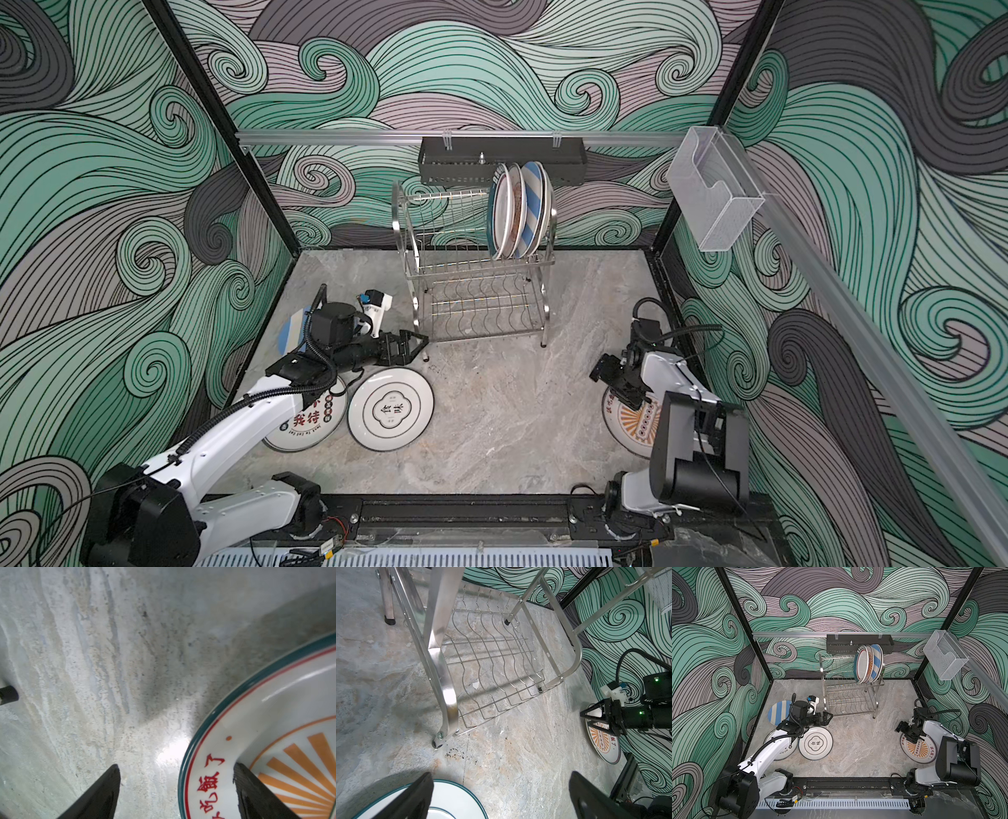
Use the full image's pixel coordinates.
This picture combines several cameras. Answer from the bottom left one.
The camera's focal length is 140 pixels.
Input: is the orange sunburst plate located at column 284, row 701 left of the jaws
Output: No.
